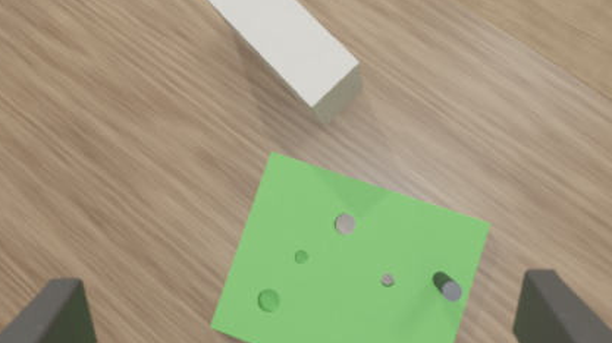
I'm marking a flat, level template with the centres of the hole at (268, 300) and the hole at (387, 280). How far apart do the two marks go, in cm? 6.4
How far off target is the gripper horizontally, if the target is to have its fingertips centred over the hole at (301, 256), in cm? 2.7
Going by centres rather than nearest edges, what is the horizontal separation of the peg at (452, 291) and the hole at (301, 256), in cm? 7.3
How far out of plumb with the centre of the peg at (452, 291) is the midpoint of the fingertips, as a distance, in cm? 4.6
